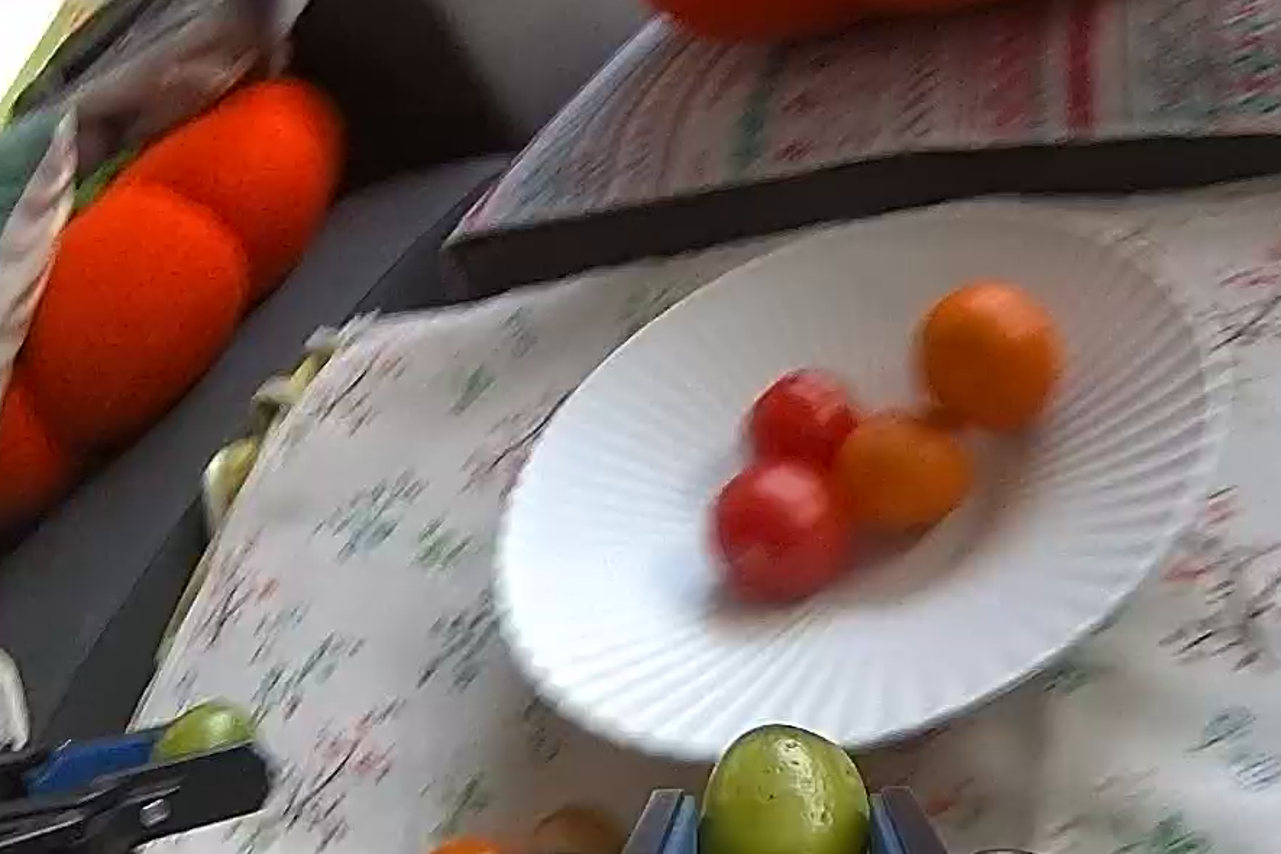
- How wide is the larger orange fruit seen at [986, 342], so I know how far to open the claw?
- 0.04m
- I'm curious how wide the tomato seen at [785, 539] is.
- 0.04m
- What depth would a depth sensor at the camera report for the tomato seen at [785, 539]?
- 0.29m
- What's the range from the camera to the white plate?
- 0.30m
